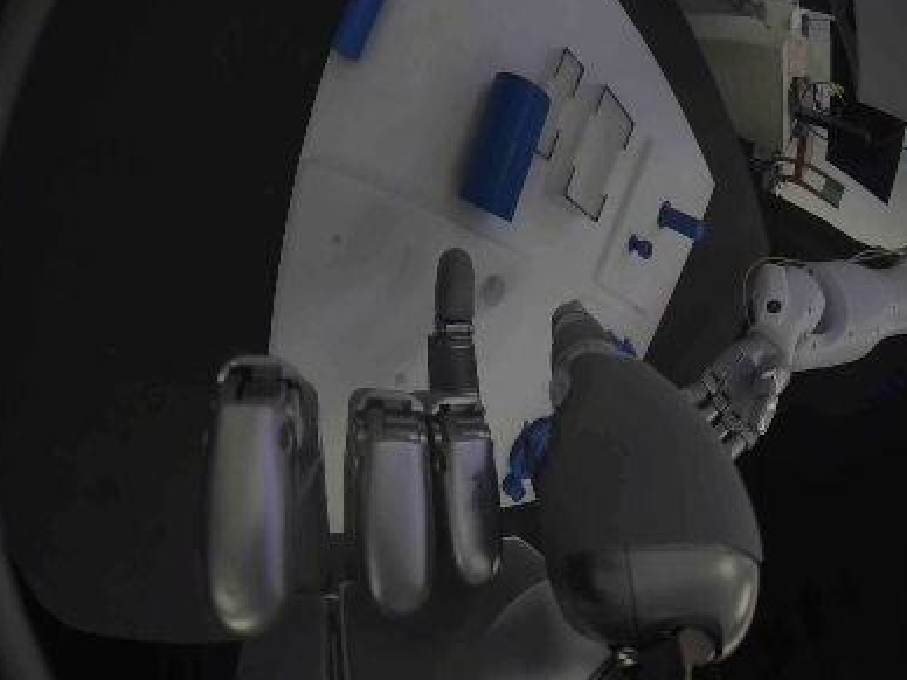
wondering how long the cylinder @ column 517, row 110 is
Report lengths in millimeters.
57
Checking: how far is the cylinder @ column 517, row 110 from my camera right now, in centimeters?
14
